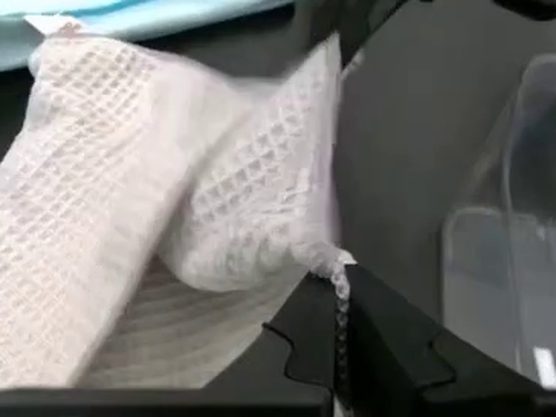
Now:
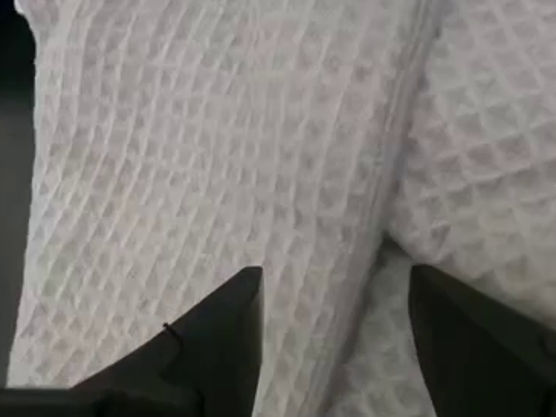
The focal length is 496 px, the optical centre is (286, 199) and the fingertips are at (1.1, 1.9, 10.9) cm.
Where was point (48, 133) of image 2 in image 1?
[3, 178]
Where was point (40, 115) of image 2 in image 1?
[4, 166]
